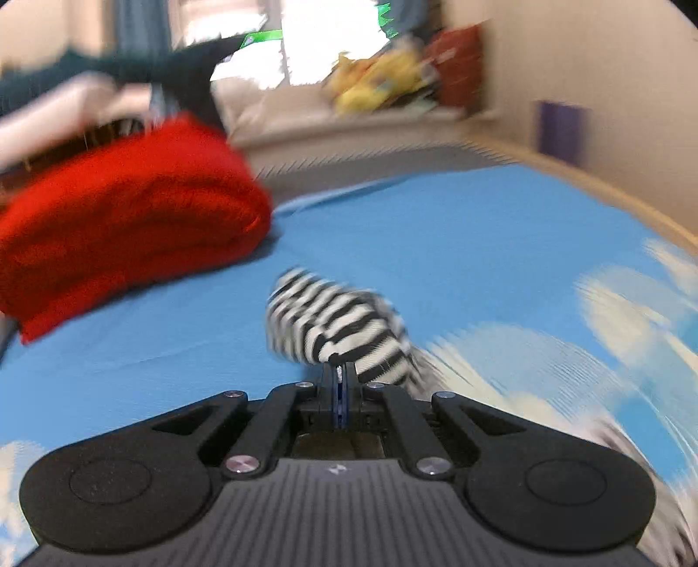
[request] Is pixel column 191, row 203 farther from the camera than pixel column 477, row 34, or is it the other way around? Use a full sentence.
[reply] Of pixel column 191, row 203 and pixel column 477, row 34, the one with the larger depth is pixel column 477, row 34.
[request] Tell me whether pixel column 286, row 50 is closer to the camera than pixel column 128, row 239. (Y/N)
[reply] N
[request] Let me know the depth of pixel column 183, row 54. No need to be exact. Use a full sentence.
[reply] Pixel column 183, row 54 lies at roughly 42 cm from the camera.
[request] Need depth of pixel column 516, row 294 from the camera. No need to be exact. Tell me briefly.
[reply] Pixel column 516, row 294 sits 38 cm from the camera.
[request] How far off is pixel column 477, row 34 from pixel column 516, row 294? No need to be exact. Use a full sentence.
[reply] The real-world distance between pixel column 516, row 294 and pixel column 477, row 34 is approximately 104 cm.
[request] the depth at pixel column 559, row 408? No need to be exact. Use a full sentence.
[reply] From the lens, pixel column 559, row 408 is about 24 cm away.
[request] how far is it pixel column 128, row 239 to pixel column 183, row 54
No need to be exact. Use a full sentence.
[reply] The actual distance between pixel column 128, row 239 and pixel column 183, row 54 is close to 36 cm.
